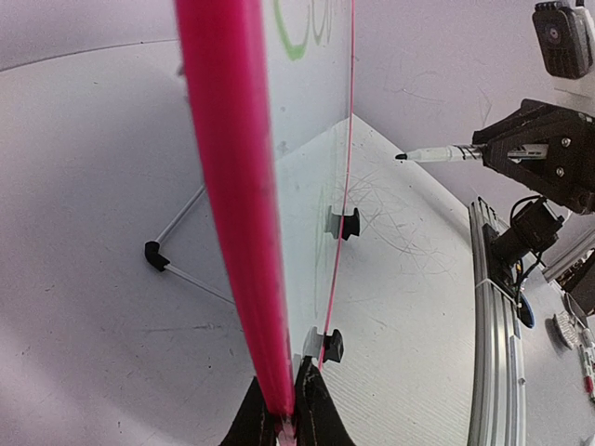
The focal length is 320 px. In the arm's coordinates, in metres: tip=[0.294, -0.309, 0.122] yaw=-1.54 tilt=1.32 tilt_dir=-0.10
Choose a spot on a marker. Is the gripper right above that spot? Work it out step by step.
Marker: pixel (453, 152)
Where the gripper would land: (207, 427)
Offset right in the picture ≈ 0.083 m
Offset up in the picture ≈ 0.120 m
Picture right, in the arm's axes = (cos(yaw), sin(yaw)) = (cos(-1.54), sin(-1.54)) = (0.031, -1.000)
Picture up, in the arm's axes = (-sin(yaw), cos(yaw)) = (1.000, 0.031)
Move = offset right × picture right + offset up × picture up = 0.083 × (0.031, -1.000) + 0.120 × (1.000, 0.031) = (0.123, -0.079) m
Goal = tip + move = (0.294, -0.309) + (0.123, -0.079) = (0.417, -0.388) m
Length of the move = √(0.123² + (-0.079)²) = 0.146 m
Lined up (within 0.02 m)? 0.146 ≥ 0.02, so no
